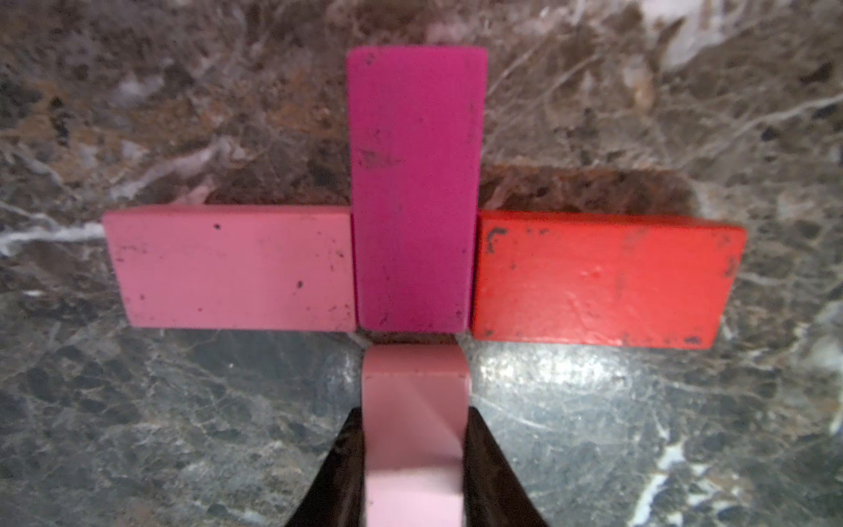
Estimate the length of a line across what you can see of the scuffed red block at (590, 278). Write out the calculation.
True size ≈ 6.1 cm
Edges: (476, 274), (731, 284)
Apparent size = √((731 − 476)² + (284 − 274)²) = 255 px
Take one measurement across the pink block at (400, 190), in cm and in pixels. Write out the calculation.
True size ≈ 2.8 cm
Edges: (351, 190), (477, 190)
Apparent size = 477 − 351 = 126 px
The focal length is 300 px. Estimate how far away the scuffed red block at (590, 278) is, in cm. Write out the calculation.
Depth = focal length × true size / apparent size = 300 × 6.1 / 255 = 7.2 cm
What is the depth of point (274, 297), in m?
0.07
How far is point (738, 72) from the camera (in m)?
0.07
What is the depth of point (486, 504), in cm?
6.4
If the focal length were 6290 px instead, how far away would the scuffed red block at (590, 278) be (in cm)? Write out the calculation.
Depth = focal length × true size / apparent size = 6290 × 6.1 / 255 = 150.5 cm
